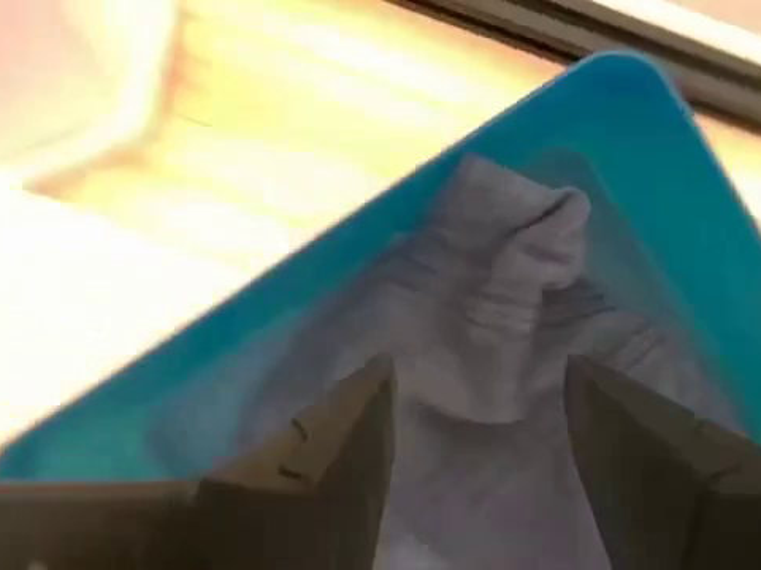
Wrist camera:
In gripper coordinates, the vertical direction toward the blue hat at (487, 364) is down.
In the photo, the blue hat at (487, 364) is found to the right of the gripper.
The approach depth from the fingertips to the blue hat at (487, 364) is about 3.7 inches.
